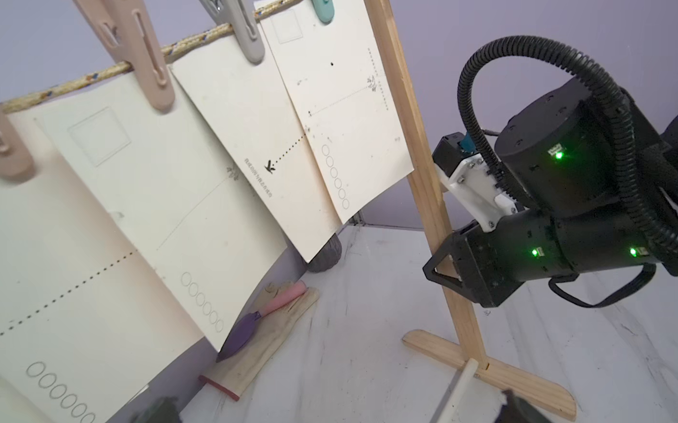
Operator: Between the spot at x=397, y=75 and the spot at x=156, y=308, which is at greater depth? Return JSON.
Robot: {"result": "spot at x=397, y=75"}
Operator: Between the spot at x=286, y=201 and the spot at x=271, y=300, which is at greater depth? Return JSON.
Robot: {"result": "spot at x=271, y=300"}
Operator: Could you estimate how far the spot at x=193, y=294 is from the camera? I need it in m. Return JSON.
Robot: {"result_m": 0.201}
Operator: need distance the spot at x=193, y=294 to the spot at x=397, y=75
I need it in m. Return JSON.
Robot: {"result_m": 0.224}
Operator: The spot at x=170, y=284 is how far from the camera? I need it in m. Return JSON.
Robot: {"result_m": 0.192}
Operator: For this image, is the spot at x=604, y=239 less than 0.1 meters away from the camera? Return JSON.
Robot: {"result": false}
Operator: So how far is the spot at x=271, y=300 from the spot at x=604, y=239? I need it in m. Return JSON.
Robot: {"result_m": 0.551}
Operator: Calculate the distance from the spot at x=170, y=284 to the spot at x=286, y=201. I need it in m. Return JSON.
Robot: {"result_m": 0.089}
